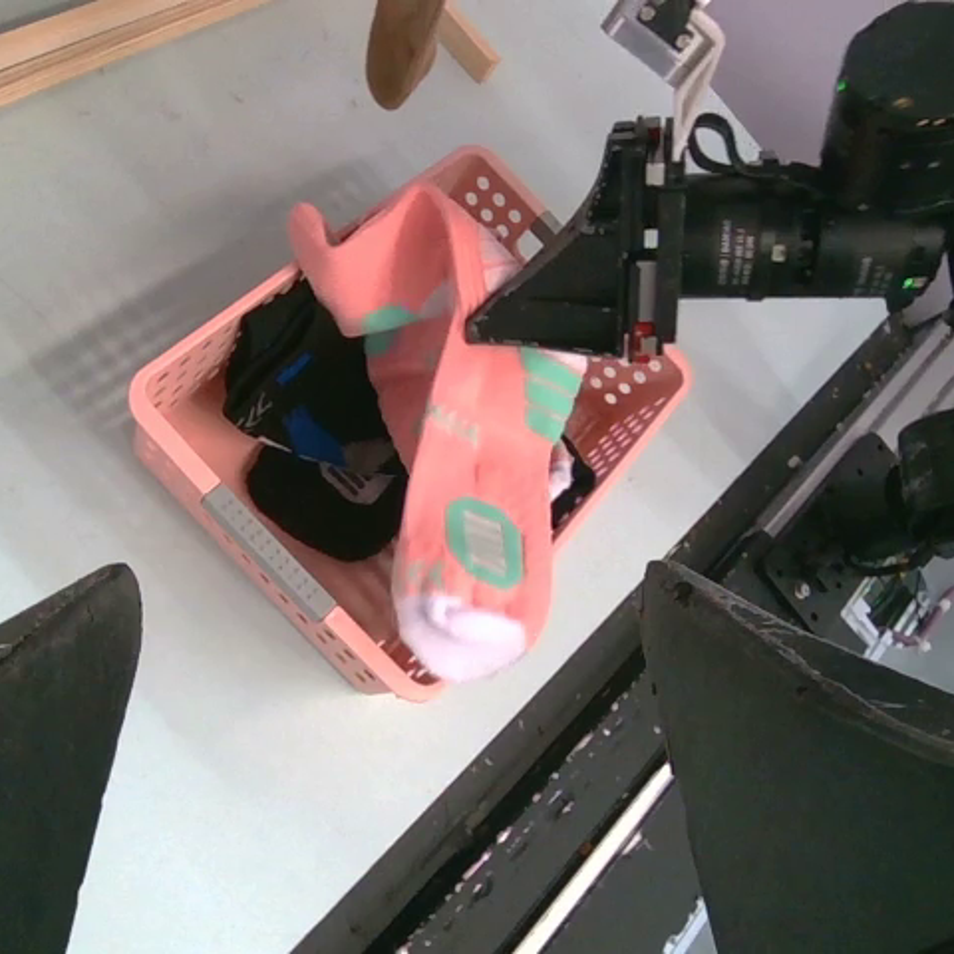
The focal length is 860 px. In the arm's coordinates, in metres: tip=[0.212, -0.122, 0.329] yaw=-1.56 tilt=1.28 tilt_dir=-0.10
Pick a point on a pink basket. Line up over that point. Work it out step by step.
Pink basket: at (320, 595)
Spot straight below the gripper: (163, 739)
Error right in the image ≈ 0.057 m
Error up in the image ≈ 0.059 m
Image right, in the arm's axes = (cos(yaw), sin(yaw)) = (cos(-1.56), sin(-1.56)) = (0.011, -1.000)
Image up, in the arm's axes = (-sin(yaw), cos(yaw)) = (1.000, 0.011)
Move = error right × image right + error up × image up = 0.057 × (0.011, -1.000) + 0.059 × (1.000, 0.011) = (0.060, -0.056) m
Goal = tip + move = (0.212, -0.122) + (0.060, -0.056) = (0.272, -0.178) m
Length of the move = √(0.060² + (-0.056)²) = 0.082 m
Already lined up (within 0.02 m)? 0.082 ≥ 0.02, so no
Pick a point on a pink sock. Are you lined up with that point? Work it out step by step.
Pink sock: at (477, 402)
Spot straight below the gripper: (163, 739)
Error right in the image ≈ 0.130 m
Error up in the image ≈ 0.162 m
Image right, in the arm's axes = (cos(yaw), sin(yaw)) = (cos(-1.56), sin(-1.56)) = (0.011, -1.000)
Image up, in the arm's axes = (-sin(yaw), cos(yaw)) = (1.000, 0.011)
Move = error right × image right + error up × image up = 0.130 × (0.011, -1.000) + 0.162 × (1.000, 0.011) = (0.163, -0.128) m
Goal = tip + move = (0.212, -0.122) + (0.163, -0.128) = (0.375, -0.250) m
Length of the move = √(0.163² + (-0.128)²) = 0.207 m
Lined up (within 0.02 m)? 0.207 ≥ 0.02, so no
